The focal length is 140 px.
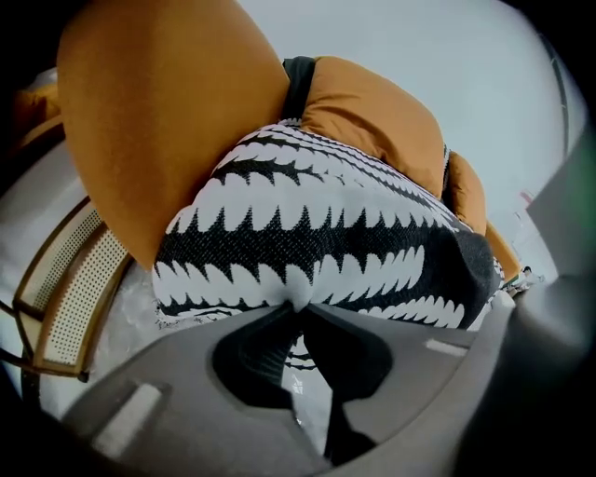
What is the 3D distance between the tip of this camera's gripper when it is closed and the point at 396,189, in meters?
0.209

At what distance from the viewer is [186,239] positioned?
0.286 feet

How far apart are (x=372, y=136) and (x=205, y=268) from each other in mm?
406

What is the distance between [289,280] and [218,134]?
0.150 m

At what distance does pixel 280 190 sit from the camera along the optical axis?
0.103 m

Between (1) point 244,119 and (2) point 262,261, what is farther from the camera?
(1) point 244,119

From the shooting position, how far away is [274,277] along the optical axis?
0.097 m

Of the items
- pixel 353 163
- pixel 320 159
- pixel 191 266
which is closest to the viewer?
pixel 191 266

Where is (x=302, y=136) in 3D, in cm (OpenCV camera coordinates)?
(0.4, -16.7, 20.7)

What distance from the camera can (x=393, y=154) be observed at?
0.296 m

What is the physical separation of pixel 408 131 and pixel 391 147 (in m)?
0.088

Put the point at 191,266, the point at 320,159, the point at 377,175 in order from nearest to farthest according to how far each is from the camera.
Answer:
the point at 191,266, the point at 320,159, the point at 377,175

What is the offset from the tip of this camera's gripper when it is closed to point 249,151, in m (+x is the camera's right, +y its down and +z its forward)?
(-0.054, -0.131, 0.004)

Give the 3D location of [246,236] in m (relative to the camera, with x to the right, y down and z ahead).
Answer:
(-0.037, 0.000, 0.095)

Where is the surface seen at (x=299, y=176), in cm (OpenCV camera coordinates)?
(0.0, -4.9, 11.0)

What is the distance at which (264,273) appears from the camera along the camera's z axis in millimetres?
96

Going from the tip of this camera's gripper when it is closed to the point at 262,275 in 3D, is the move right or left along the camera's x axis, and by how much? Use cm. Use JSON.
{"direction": "left", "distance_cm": 3.5}

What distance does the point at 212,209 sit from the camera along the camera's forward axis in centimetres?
9.4

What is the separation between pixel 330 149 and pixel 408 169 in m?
0.306

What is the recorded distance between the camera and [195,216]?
0.091m

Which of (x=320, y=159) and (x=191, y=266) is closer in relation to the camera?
(x=191, y=266)

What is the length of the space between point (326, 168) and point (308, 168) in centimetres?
1.7

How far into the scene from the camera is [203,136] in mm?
89

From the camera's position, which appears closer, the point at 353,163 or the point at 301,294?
the point at 301,294

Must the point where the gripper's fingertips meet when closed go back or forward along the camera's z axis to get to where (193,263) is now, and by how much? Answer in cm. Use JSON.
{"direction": "back", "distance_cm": 2.1}

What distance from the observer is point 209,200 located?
3.76 inches

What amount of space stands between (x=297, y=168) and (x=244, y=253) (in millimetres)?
87
